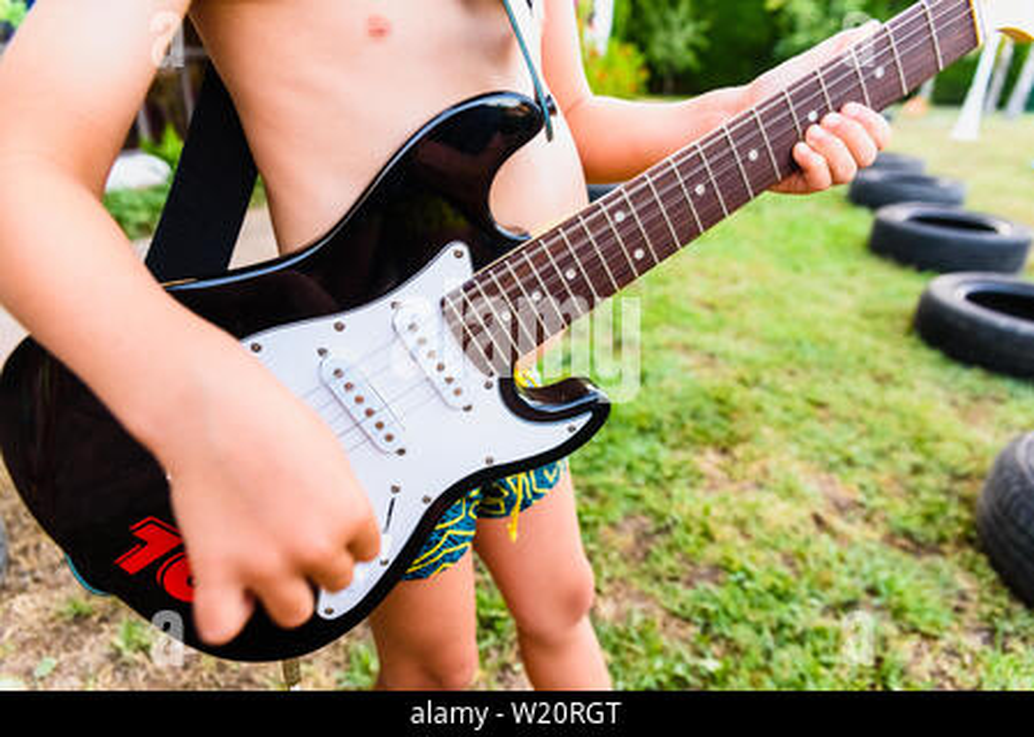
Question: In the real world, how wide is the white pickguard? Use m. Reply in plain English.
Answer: The white pickguard: about 0.172 m.

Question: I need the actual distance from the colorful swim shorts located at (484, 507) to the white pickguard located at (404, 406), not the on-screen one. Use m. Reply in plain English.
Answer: Somewhere around 0.150 m.

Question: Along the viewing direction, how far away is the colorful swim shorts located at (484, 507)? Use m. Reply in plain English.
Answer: Roughly 0.637 m.

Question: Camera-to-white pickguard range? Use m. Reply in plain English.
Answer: I'd estimate 0.525 m.

